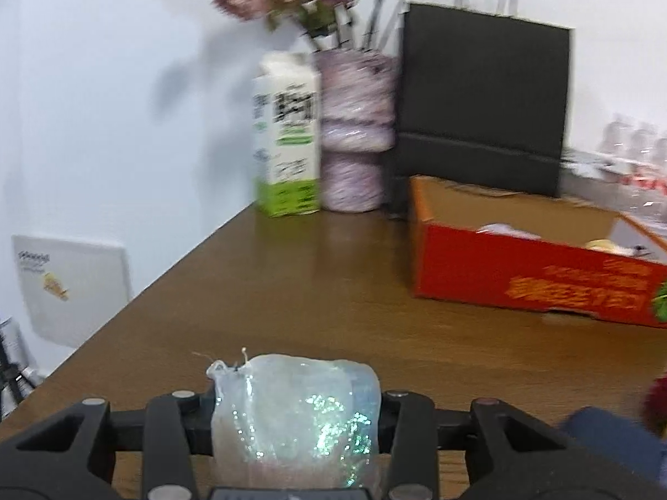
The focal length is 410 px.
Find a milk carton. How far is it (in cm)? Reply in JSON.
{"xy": [289, 139], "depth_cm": 54.1}
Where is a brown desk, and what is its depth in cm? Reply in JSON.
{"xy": [294, 293], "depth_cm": 36.7}
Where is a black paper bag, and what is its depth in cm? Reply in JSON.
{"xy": [482, 100], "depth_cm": 49.7}
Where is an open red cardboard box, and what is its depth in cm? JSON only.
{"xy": [543, 282], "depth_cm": 32.1}
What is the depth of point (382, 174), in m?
0.60
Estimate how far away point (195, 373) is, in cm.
26.2
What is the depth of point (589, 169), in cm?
47.9
